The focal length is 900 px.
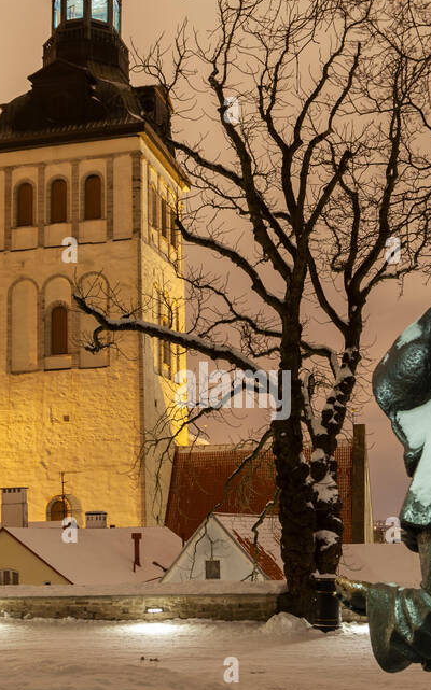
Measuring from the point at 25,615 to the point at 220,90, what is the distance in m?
11.8

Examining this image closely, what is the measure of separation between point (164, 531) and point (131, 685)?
23.1m

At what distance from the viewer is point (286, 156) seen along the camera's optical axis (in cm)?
1946

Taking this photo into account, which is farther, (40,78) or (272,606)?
(40,78)

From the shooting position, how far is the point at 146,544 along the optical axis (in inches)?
1162

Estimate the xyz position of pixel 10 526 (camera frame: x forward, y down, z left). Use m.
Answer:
(27.56, 5.64, 6.36)

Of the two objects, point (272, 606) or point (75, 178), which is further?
point (75, 178)

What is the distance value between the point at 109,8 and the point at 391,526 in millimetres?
51716

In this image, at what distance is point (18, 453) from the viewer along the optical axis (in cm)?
4421

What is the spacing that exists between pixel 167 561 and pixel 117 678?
20478 mm

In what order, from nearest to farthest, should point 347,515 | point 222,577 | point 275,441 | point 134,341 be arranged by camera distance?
1. point 275,441
2. point 222,577
3. point 347,515
4. point 134,341

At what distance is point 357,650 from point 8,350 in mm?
34679

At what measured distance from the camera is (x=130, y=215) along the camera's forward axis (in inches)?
1800

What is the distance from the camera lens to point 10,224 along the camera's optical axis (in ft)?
157

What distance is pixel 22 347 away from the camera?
151ft

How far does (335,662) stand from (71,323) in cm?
3406

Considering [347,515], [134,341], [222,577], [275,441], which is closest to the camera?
[275,441]

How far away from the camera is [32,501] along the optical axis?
42.9 m

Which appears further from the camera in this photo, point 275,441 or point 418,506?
point 275,441

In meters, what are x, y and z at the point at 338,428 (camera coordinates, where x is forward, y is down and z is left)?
(18.14, 1.71, -2.50)

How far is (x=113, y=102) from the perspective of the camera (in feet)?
153

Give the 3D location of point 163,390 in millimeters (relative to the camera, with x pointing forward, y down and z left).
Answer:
(45792, 2337, 2648)

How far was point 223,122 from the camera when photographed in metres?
19.6
